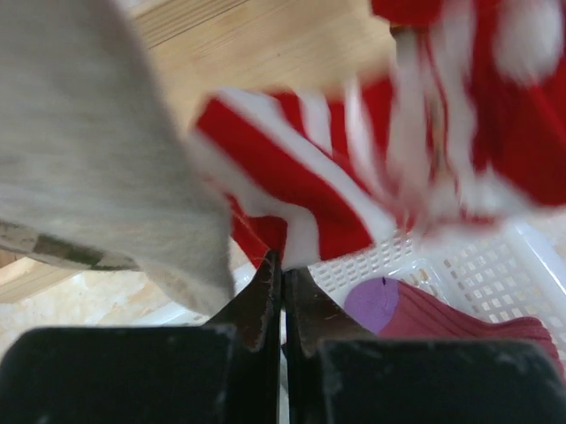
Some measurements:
Query: Report the depth difference of point (67, 280) with respect to point (377, 352).
Result: I'd say 0.361 meters.
Query: quick check: point (526, 310) or point (65, 306) closer to cam?
Result: Pretty sure it's point (526, 310).
Query: the depth at point (162, 297)?
Result: 0.371 meters from the camera.
Query: From where this photo was taken, how far away is point (103, 349)?
Result: Its depth is about 0.032 meters.
